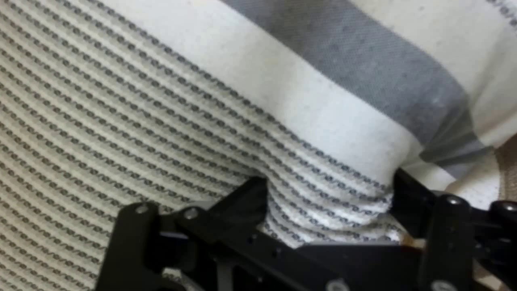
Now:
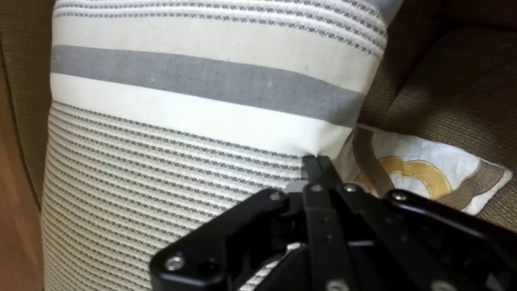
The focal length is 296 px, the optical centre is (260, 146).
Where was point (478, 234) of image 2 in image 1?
on the gripper
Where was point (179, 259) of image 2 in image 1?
on the gripper
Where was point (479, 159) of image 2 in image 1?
out of view
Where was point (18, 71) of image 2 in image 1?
out of view
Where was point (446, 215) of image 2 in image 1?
on the gripper
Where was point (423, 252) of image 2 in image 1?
on the gripper
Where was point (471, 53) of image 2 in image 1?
out of view
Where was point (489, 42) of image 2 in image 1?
out of view
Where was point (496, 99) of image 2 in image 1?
out of view
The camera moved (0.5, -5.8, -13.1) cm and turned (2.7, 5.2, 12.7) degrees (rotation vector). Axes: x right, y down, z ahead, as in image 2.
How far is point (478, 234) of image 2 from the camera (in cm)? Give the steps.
In image 1: it moves with the camera, so can't triangulate
Depth ≈ 9.7 cm
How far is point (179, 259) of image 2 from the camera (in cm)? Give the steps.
In image 1: it moves with the camera, so can't triangulate
Depth ≈ 8.6 cm
